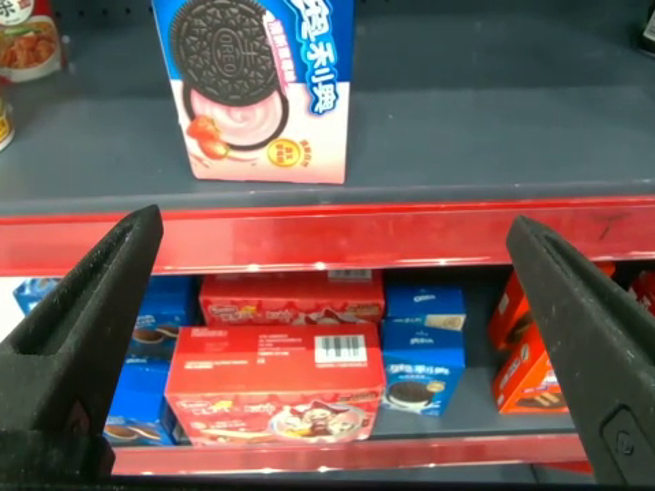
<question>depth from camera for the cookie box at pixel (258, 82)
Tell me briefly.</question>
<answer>About 21.4 centimetres from the camera.</answer>
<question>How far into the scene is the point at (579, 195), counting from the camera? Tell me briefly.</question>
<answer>I'd estimate 28.3 centimetres.</answer>
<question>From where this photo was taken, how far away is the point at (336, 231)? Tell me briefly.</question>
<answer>24.7 centimetres from the camera.</answer>
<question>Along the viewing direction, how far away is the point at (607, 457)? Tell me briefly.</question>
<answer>Somewhere near 8.5 centimetres.</answer>
